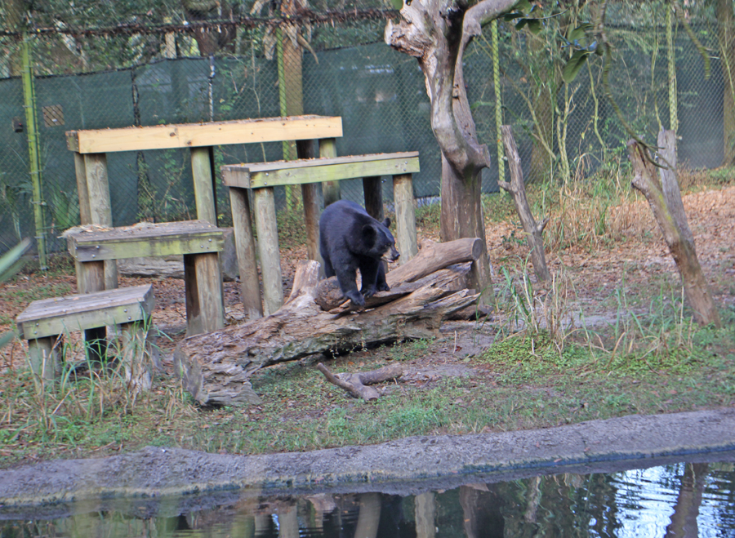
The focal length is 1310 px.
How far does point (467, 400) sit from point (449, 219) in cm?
388

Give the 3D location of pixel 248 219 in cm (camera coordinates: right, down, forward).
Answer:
(-114, -48, 1252)

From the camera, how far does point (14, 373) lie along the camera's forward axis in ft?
30.5

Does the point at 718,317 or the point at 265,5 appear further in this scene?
the point at 265,5

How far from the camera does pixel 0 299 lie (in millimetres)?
14867

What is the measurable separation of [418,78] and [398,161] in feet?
27.5

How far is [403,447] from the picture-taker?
282 inches

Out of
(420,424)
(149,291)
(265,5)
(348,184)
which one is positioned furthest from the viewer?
(265,5)

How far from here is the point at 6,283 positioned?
53.4 ft

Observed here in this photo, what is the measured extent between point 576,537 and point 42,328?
436cm

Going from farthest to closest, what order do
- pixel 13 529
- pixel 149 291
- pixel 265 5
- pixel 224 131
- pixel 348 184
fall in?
pixel 265 5 > pixel 348 184 > pixel 224 131 > pixel 149 291 > pixel 13 529

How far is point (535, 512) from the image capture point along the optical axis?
6164 mm

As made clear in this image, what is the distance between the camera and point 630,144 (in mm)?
10078

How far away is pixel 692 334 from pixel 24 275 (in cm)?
1006

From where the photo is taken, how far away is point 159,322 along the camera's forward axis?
13.2m

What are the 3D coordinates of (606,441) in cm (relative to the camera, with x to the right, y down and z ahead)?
(131, 94, 716)

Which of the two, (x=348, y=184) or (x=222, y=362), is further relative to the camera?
(x=348, y=184)

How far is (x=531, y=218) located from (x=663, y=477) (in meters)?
7.14

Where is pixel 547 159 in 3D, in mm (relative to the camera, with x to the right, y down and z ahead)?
(2934, -1783, 21328)

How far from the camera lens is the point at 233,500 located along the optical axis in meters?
6.64

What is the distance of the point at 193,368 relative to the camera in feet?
28.8

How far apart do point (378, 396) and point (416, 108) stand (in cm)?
1270

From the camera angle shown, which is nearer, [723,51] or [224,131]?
[224,131]
